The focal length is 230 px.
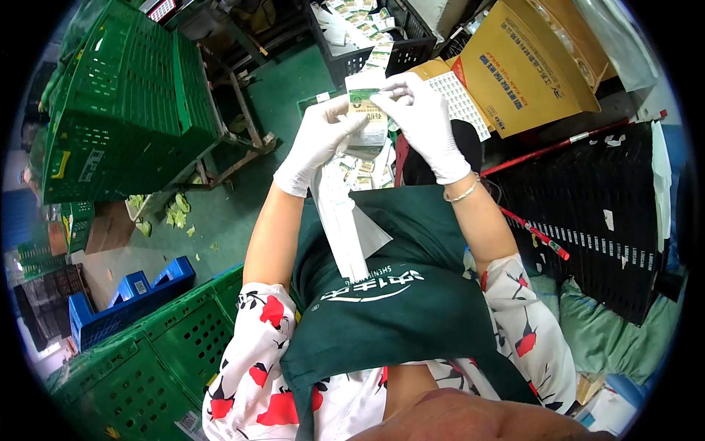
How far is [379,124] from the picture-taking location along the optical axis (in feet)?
0.994

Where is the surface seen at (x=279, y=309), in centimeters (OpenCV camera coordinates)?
(-9.4, 12.4, 28.4)

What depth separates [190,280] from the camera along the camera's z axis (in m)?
1.227

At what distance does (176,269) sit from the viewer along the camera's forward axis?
47.18 inches

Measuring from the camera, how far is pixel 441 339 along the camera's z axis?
19.4 cm

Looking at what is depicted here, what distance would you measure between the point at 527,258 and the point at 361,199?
3.628 ft

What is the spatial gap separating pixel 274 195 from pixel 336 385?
252mm

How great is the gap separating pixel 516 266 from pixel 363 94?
34.2 centimetres

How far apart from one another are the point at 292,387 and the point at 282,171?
10.48 inches

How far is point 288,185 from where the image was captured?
11.67 inches

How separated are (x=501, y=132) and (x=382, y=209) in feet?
1.903

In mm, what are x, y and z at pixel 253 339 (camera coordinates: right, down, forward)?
(-107, 135, 212)

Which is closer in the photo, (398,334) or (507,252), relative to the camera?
(398,334)

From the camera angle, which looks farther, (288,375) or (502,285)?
(502,285)

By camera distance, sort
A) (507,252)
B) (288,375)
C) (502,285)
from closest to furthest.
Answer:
1. (288,375)
2. (502,285)
3. (507,252)

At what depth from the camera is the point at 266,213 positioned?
1.045 ft

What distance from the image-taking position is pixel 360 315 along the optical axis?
0.238 metres

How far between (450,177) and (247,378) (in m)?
0.330

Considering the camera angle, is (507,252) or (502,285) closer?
(502,285)

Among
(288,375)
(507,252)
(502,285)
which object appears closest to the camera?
(288,375)

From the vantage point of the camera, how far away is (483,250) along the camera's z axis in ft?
1.050

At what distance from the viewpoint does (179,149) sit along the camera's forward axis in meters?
0.521

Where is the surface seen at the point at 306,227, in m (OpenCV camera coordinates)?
(-0.099, 0.019, 0.527)
